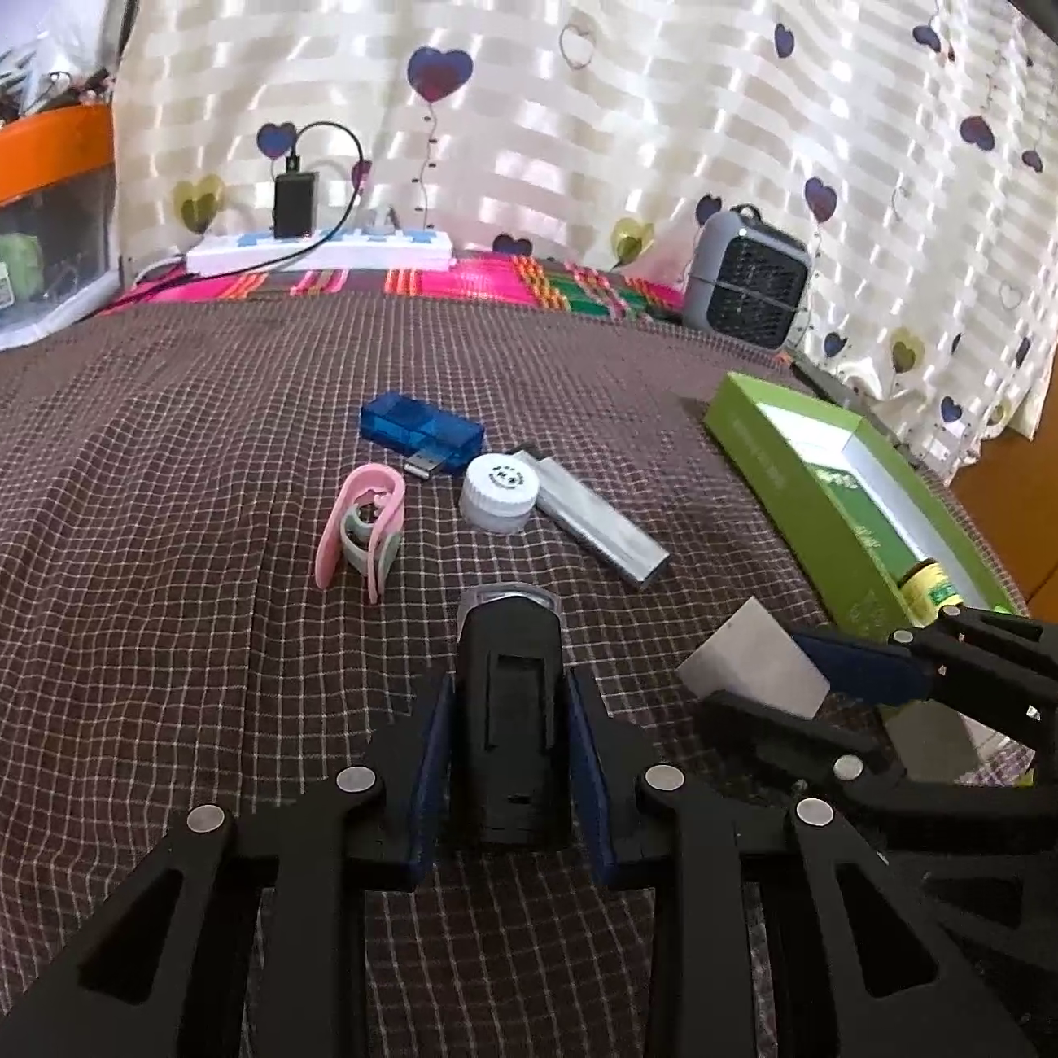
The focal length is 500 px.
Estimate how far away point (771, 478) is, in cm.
22.4
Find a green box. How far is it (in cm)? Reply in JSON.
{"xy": [787, 442], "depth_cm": 21.1}
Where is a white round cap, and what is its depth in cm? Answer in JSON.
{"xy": [497, 497], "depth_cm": 17.0}
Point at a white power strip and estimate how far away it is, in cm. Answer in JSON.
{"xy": [425, 251], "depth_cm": 39.0}
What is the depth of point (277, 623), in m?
0.141
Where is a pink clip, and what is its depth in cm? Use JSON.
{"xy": [375, 483], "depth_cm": 17.0}
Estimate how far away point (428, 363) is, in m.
0.267
